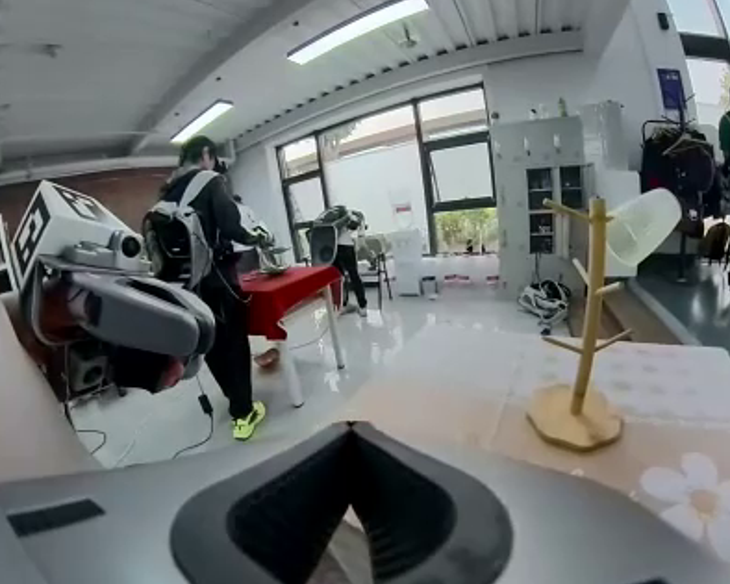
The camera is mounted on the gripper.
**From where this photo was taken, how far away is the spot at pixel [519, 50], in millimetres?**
2305 millimetres

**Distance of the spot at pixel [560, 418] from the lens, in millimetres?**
373 millimetres

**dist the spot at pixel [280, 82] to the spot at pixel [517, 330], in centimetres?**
381 centimetres

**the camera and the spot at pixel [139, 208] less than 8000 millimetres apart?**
Yes

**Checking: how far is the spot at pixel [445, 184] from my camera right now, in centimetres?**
356 centimetres

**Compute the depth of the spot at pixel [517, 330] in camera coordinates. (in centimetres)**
226 centimetres

